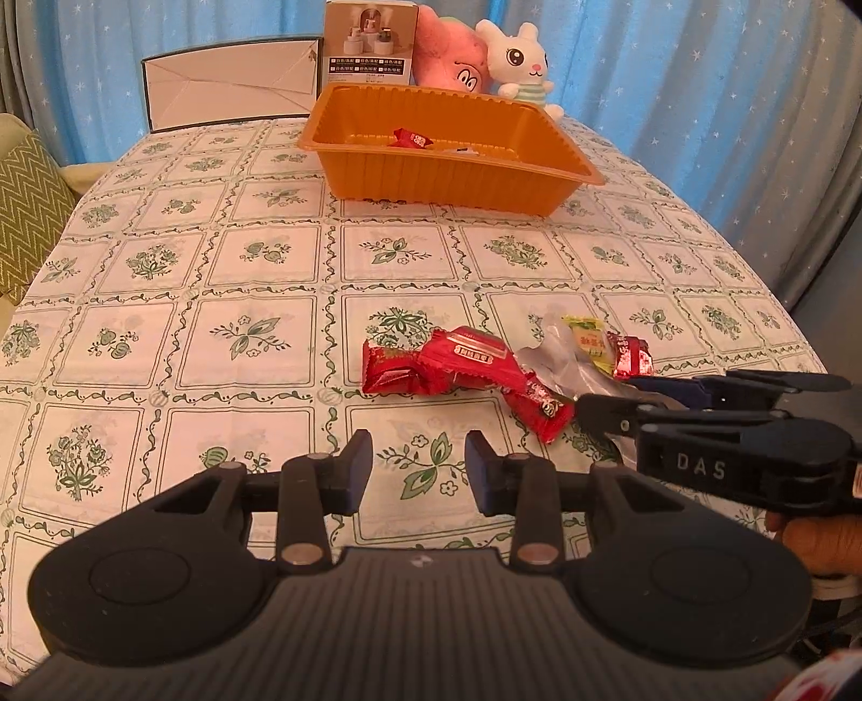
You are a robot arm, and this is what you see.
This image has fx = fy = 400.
**How far away does the pink plush seen at [450, 57] sit from the point where this was shot? Roughly is fine.**
approx. 51 cm

**How far away does the small red packet seen at [474, 358] sit from the point where this was shot? Roughly is fine.**
approx. 19 cm

**How far away does the yellow packet seen at [588, 329] sit from the point where this was shot? Roughly is fine.**
approx. 26 cm

**How far away does the white rabbit plush seen at [516, 59] sit from the point where this was shot? Roughly is fine.**
approx. 49 cm

**How far should the jaws open to grab the small red packet seen at [474, 358]? Roughly is fine.**
approx. 3 cm

